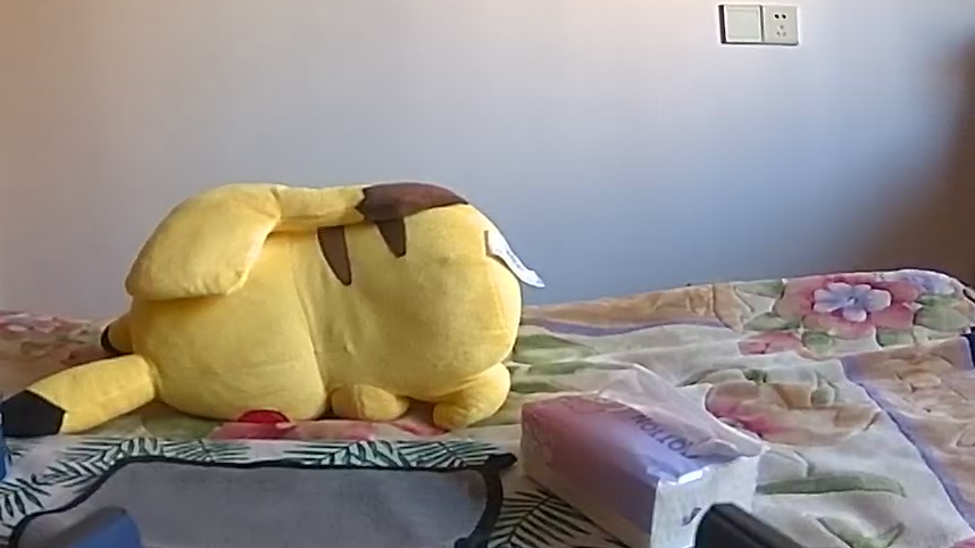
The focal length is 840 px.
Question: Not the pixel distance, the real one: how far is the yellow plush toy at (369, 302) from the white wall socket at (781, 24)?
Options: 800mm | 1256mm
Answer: 1256mm

